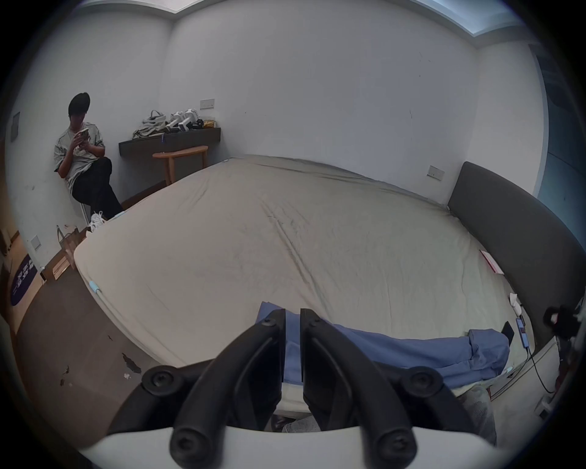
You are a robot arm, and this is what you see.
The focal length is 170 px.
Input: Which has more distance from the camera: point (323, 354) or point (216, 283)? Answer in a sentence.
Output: In terms of distance to the camera, between point (216, 283) and point (323, 354) the larger belongs to point (216, 283).
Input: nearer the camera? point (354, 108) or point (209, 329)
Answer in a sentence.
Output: Between point (354, 108) and point (209, 329), the lens is nearest to point (209, 329).
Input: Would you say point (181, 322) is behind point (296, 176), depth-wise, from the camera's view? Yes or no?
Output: No
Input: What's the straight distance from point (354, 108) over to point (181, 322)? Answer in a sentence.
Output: From point (354, 108) to point (181, 322) it is 154.3 cm.
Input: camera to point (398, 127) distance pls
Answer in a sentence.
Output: Point (398, 127) appears at a camera distance of 103.3 cm.
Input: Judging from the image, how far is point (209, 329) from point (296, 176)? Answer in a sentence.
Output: A straight line from point (209, 329) to point (296, 176) would be 94.1 cm long.
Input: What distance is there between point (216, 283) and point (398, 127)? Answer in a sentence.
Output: The distance separating point (216, 283) and point (398, 127) is roughly 154.8 cm.
